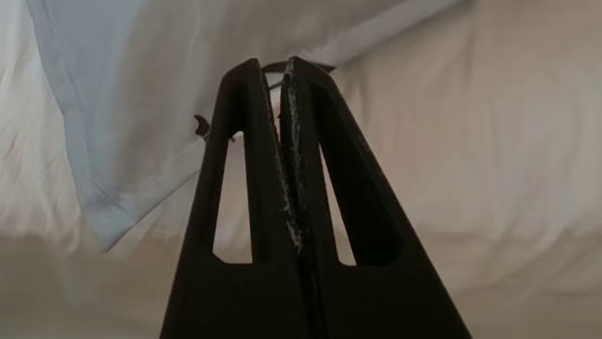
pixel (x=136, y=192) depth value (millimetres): 305
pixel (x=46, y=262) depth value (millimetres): 408
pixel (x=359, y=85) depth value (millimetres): 409
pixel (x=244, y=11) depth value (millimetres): 311
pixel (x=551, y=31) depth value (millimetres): 437
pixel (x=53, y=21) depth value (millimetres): 347
